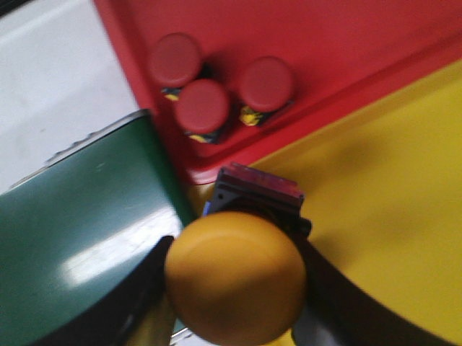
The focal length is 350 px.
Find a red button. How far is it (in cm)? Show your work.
Position in the image: (267, 79)
Edges: (245, 101), (288, 67)
Span in pixels = √((288 − 245)² + (101 − 67)²) = 55 px
Real span ≈ 3.7 cm
Depth = focal length × real span / span in pixels = 350 × 3.7 / 55 = 23.5 cm
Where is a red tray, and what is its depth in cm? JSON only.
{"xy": [351, 52], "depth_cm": 31.5}
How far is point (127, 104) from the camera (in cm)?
33.4
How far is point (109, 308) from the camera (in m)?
0.074
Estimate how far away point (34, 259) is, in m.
0.260
